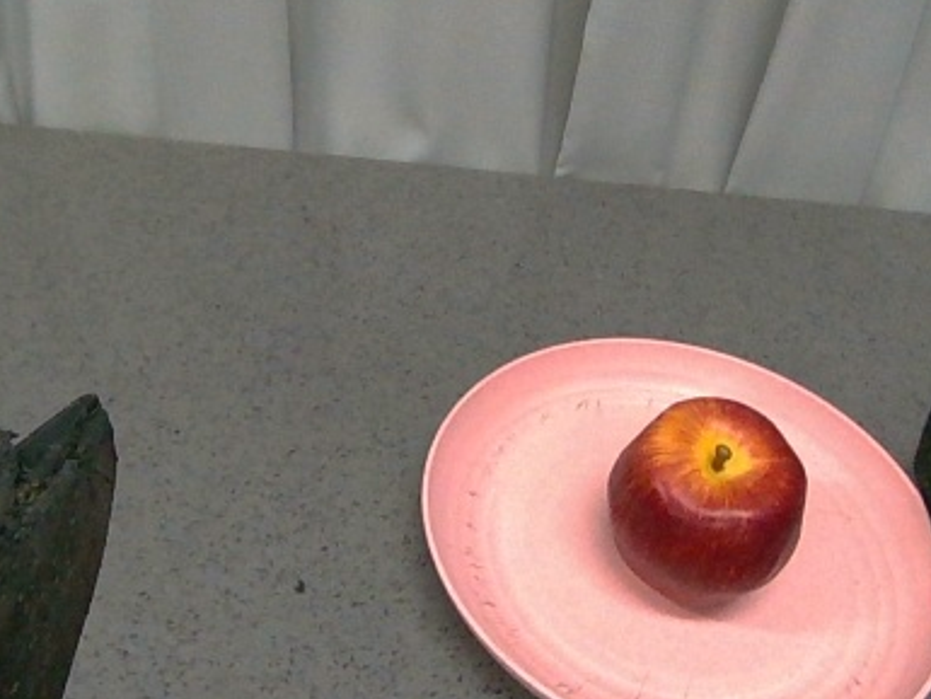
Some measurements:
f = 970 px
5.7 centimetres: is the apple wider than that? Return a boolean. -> True
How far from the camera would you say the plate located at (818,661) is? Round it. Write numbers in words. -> Thirty-nine centimetres
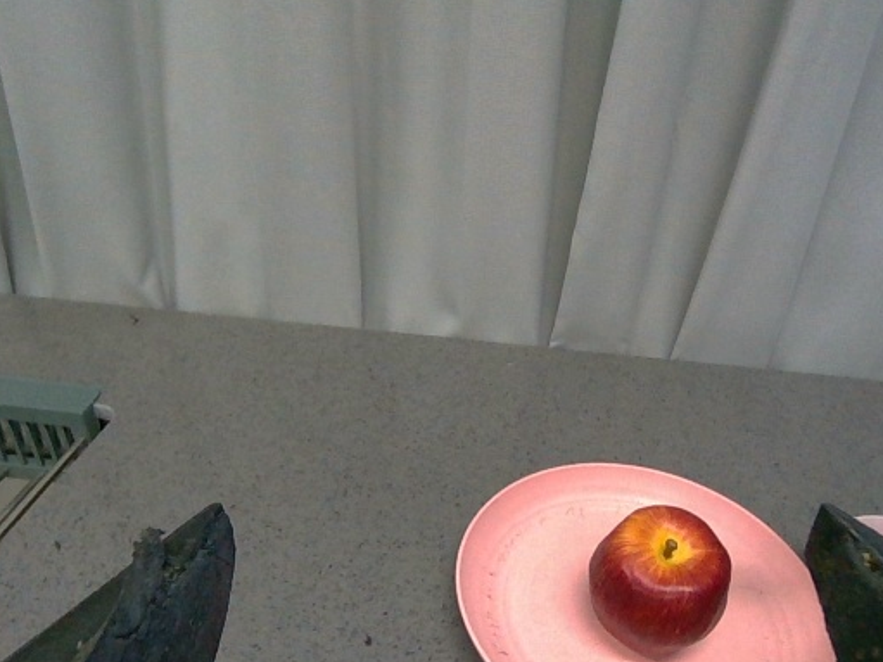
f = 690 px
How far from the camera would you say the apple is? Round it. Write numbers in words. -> Thirty-eight centimetres
